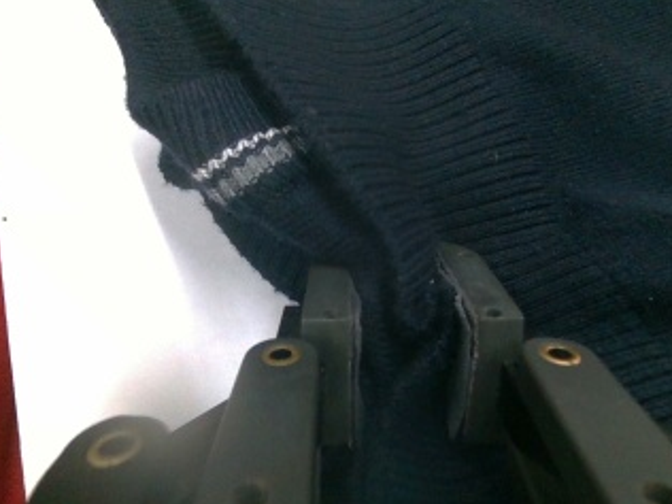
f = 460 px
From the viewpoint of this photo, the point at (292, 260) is 4.1 inches away.
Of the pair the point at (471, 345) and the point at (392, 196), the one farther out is the point at (392, 196).
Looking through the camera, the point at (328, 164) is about 3.8 inches away.
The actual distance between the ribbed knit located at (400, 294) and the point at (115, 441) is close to 2.1 inches.
